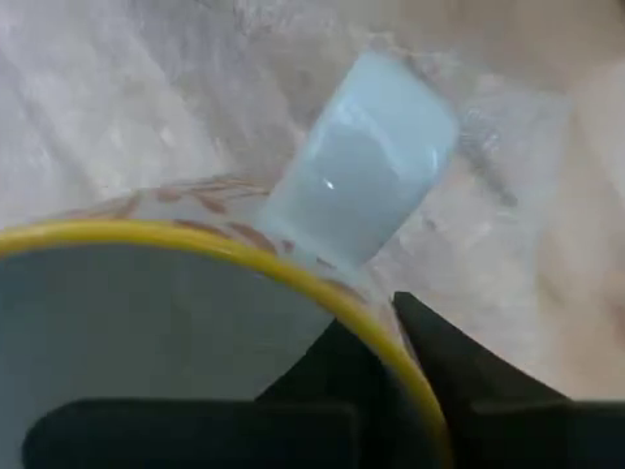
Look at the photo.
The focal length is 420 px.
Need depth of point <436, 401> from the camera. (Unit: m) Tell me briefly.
The depth of point <436, 401> is 0.067 meters.
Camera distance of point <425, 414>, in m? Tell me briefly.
The camera is separated from point <425, 414> by 0.071 meters.
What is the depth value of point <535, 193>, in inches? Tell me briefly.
From the lens, point <535, 193> is about 8.3 inches away.
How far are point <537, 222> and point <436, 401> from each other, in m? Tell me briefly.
The actual distance between point <537, 222> and point <436, 401> is close to 0.177 meters.
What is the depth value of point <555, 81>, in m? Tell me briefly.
The range from the camera to point <555, 81> is 0.214 meters.
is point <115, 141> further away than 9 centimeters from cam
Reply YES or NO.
YES
